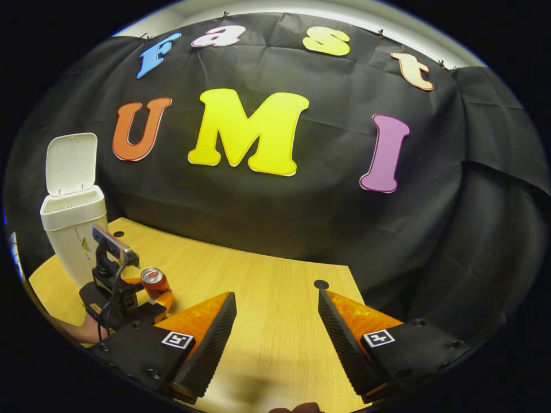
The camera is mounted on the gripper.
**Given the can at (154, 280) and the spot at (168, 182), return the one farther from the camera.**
the spot at (168, 182)

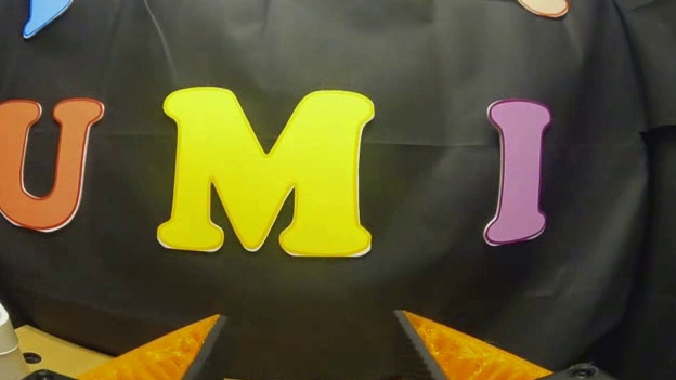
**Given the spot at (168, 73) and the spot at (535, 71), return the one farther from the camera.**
the spot at (535, 71)

